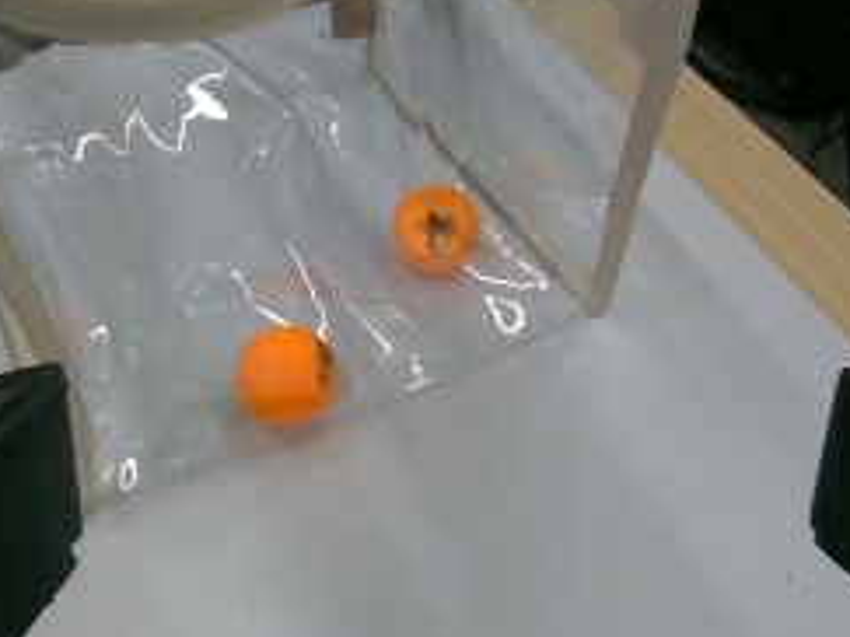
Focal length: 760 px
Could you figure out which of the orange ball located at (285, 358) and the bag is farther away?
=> The bag is further away.
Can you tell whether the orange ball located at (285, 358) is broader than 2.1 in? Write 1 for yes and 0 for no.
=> 0
